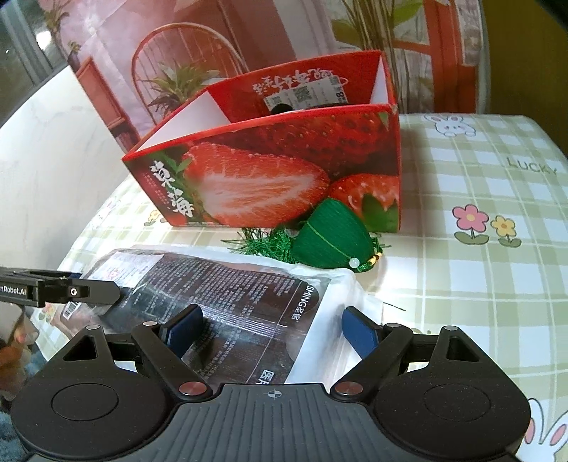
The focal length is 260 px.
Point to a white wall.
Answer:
[42,142]

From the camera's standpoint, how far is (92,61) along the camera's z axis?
58.0cm

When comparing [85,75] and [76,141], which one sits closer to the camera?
[85,75]

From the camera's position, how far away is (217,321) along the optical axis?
0.433ft

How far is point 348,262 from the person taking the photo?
0.679 feet

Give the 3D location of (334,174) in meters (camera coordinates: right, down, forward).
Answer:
(0.051, -0.060, 0.209)

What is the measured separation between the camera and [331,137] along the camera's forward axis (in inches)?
7.14

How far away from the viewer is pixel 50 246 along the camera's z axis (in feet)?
3.085

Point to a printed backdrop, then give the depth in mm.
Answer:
(199, 46), 468 mm

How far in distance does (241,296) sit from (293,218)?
0.148 m

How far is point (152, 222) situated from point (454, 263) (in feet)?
1.388

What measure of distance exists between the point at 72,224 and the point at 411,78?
4.611ft

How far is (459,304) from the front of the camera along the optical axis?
0.172m

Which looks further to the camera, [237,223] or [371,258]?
[237,223]

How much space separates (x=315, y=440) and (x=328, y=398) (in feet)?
0.044

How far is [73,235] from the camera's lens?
1.027 m

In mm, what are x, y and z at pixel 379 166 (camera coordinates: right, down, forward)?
(82, -63, 187)

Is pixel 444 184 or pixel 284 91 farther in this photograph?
pixel 284 91

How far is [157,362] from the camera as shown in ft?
0.213
